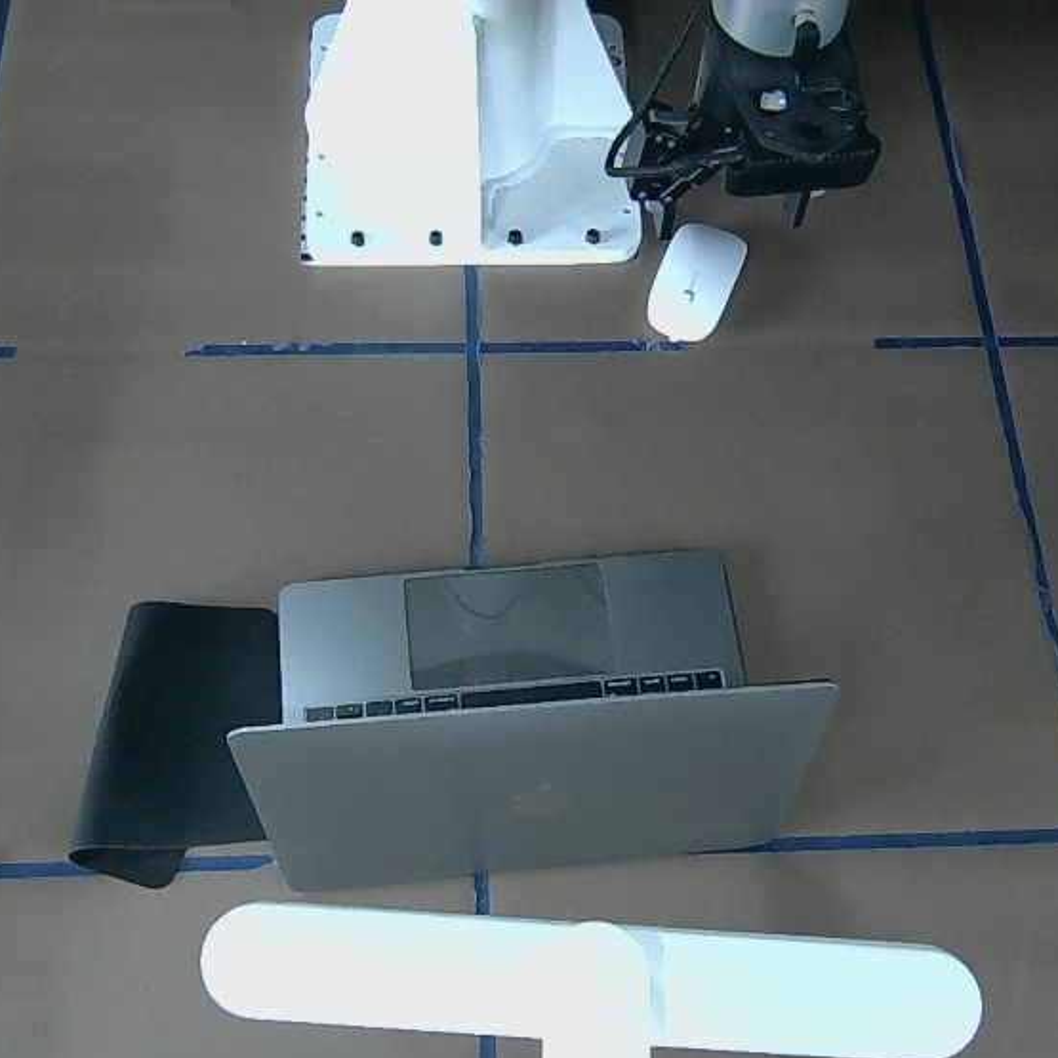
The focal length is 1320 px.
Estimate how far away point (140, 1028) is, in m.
0.783
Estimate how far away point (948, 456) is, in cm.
97.5
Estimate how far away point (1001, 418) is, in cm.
99.4
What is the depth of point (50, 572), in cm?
90.5
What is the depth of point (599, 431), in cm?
96.8
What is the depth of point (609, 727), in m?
0.663
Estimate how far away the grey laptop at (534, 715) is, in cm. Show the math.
Endpoints: (520, 562), (549, 868)
True size ≈ 21.6 cm
Apparent size = √((549 - 520)² + (868 - 562)²) = 307 px
Depth = focal length × true size / apparent size = 1320 × 21.6 / 307 = 92.9 cm
